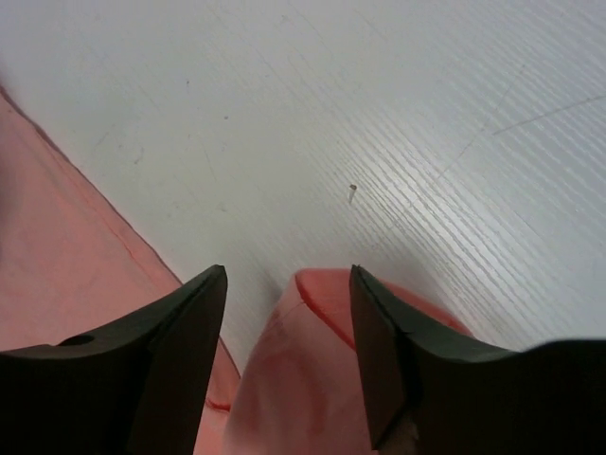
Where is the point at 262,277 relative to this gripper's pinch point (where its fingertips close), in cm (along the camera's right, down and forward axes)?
(-1.6, 0.8, 5.9)

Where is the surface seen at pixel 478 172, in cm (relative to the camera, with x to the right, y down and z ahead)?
(8.6, -3.0, 18.1)

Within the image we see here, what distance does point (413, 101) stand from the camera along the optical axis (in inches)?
7.55

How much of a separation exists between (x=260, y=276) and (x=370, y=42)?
0.141m

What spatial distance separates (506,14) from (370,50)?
0.220 feet

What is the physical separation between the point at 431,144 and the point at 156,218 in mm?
166

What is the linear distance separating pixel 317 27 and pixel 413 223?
122 millimetres

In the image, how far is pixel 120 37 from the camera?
0.245 metres

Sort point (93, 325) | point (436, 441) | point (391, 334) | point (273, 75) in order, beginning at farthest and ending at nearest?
point (93, 325)
point (273, 75)
point (391, 334)
point (436, 441)

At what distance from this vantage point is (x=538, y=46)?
0.177m

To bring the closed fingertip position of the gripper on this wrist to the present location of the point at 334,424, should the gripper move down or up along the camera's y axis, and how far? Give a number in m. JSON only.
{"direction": "down", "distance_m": 0.075}

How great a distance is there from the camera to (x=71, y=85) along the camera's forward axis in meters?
0.255

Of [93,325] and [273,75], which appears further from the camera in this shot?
[93,325]

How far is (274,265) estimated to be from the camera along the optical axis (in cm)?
20.7

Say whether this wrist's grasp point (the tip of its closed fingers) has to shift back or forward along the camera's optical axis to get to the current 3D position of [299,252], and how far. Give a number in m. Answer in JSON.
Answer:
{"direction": "forward", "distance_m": 0.054}

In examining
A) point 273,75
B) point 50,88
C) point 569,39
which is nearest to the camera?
point 569,39

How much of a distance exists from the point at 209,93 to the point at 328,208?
0.338ft

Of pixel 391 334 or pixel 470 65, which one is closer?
pixel 391 334

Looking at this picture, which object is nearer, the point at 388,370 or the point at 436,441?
the point at 436,441

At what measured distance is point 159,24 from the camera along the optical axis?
0.778ft

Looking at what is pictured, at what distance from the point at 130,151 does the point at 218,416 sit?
0.172m

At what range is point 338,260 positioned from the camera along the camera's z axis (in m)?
0.198

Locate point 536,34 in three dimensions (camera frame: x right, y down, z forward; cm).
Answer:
(11.3, -9.6, 17.7)

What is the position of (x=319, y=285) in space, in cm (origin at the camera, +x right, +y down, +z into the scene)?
(0.8, 2.6, 18.3)

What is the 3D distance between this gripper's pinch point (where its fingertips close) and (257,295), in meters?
0.065

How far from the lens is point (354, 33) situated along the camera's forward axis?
20.2 cm

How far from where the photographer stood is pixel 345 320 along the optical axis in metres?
0.180
